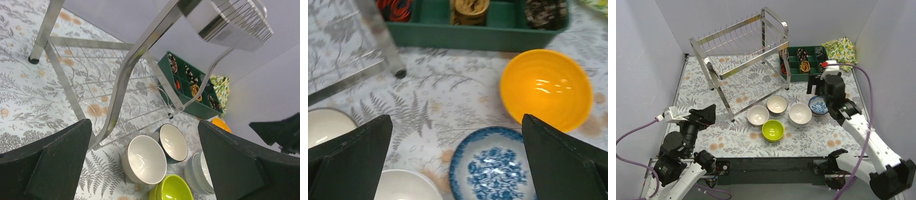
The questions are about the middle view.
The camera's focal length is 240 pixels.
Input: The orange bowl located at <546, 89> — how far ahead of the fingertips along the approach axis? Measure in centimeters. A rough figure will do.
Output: 15
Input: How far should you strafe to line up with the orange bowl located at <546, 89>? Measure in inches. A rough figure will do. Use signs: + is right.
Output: 5
